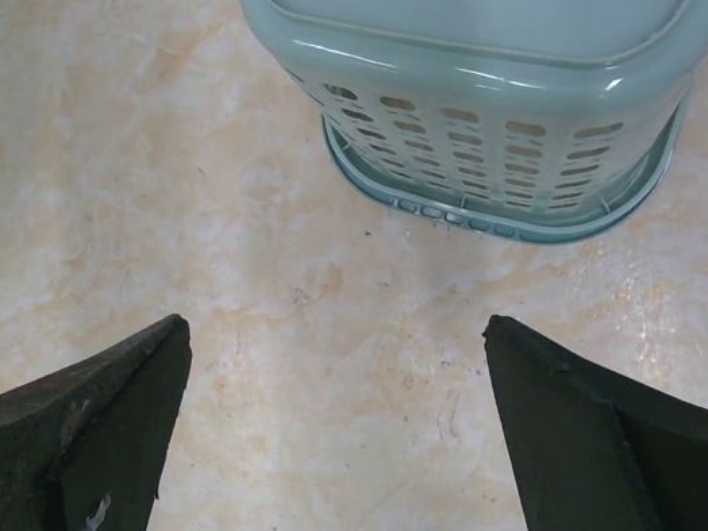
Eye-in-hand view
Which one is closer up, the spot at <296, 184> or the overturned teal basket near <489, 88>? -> overturned teal basket near <489, 88>
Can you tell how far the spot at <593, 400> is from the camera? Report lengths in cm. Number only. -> 8.8
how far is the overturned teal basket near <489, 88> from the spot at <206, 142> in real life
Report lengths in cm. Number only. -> 27.2
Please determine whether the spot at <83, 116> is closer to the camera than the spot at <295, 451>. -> No.
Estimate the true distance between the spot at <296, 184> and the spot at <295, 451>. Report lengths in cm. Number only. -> 17.9
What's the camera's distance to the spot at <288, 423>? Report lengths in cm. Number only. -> 35.7
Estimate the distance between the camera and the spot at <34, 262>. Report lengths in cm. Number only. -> 42.5
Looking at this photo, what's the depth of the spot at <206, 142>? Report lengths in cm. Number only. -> 37.7
